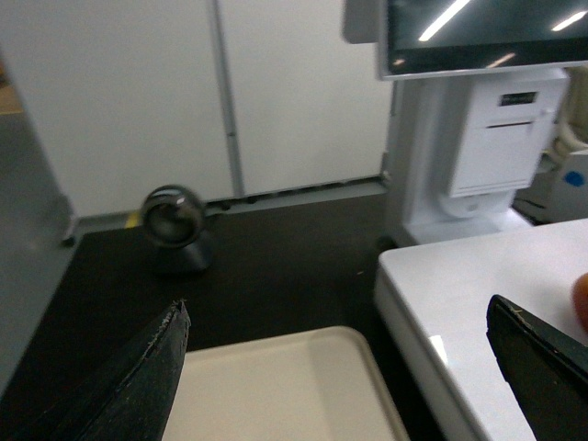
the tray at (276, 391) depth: 40 cm
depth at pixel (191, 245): 56 cm
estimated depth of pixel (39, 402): 40 cm
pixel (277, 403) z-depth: 39 cm
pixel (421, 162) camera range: 50 cm
